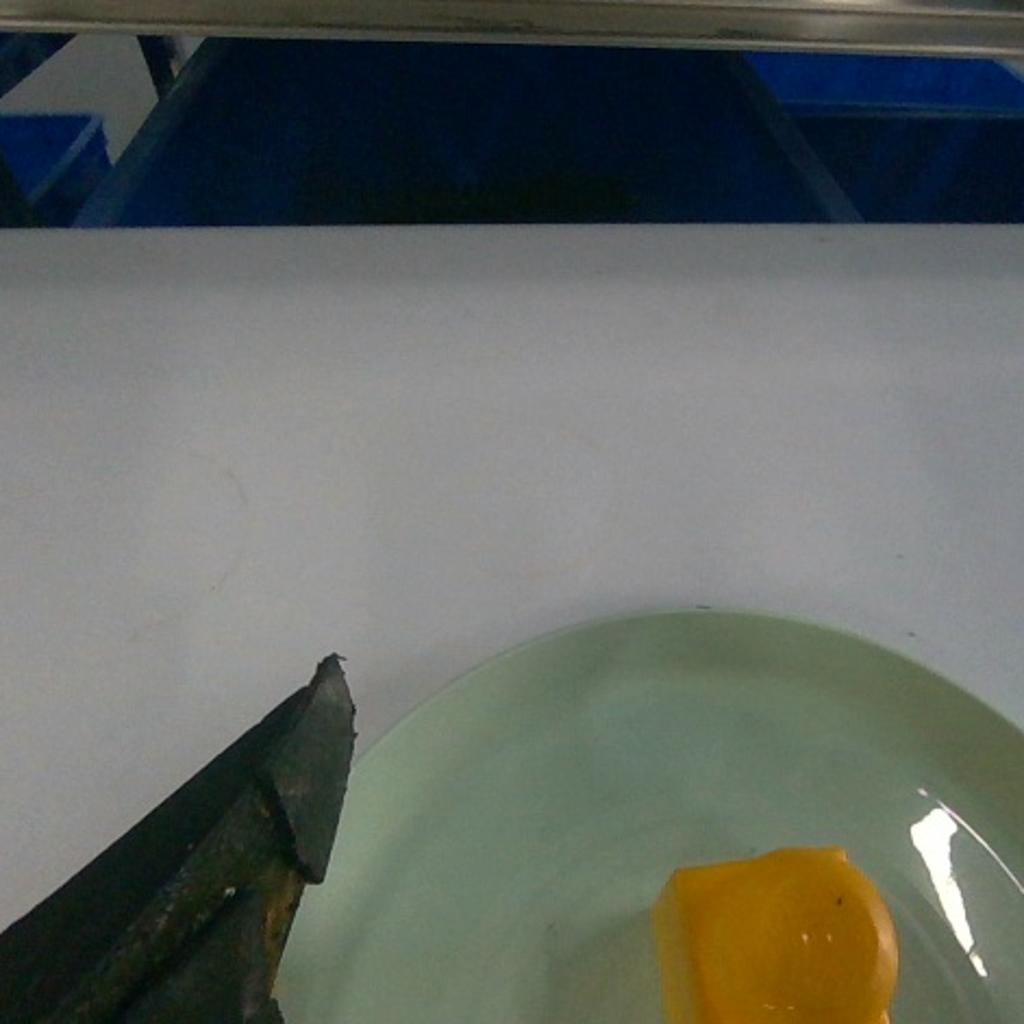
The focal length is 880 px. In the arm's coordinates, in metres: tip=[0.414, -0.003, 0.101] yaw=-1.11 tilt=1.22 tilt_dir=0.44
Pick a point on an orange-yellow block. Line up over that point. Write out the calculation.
Orange-yellow block: pixel (775, 938)
Going straight down, the gripper lands at: (660, 878)
Error right in the image: about 0.014 m
Error up in the image: about -0.014 m
Image right, in the arm's axes = (cos(yaw), sin(yaw)) = (cos(-1.11), sin(-1.11)) = (0.445, -0.896)
Image up, in the arm's axes = (-sin(yaw), cos(yaw)) = (0.896, 0.445)
Move = error right * image right + error up * image up = 0.014 * (0.445, -0.896) + (-0.014) * (0.896, 0.445) = (-0.006, -0.019) m
Goal = tip + move = (0.414, -0.003) + (-0.006, -0.019) = (0.408, -0.022) m
Distance to move = sqrt((-0.006)^2 + (-0.019)^2) = 0.01992 m
Lined up already (within 0.02 m)? 0.01992 < 0.02, so yes
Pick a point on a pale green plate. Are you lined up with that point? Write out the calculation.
Pale green plate: pixel (518, 822)
Going straight down, the gripper lands at: (660, 878)
Error right in the image: about -0.026 m
Error up in the image: about 0.021 m
Image right, in the arm's axes = (cos(yaw), sin(yaw)) = (cos(-1.11), sin(-1.11)) = (0.445, -0.896)
Image up, in the arm's axes = (-sin(yaw), cos(yaw)) = (0.896, 0.445)
Move = error right * image right + error up * image up = -0.026 * (0.445, -0.896) + 0.021 * (0.896, 0.445) = (0.007, 0.033) m
Goal = tip + move = (0.414, -0.003) + (0.007, 0.033) = (0.421, 0.030) m
Distance to move = sqrt(0.007^2 + 0.033^2) = 0.034 m
Lined up (within 0.02 m)? 0.034 >= 0.02, so no
